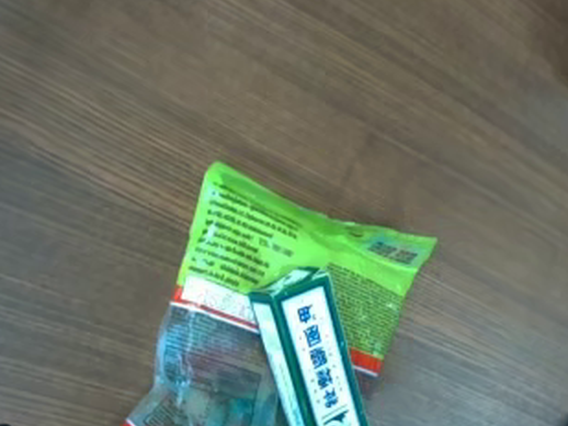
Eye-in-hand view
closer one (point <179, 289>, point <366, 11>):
Point <179, 289>.
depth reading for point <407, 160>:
36.7 centimetres.
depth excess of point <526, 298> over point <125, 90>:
8.6 centimetres.
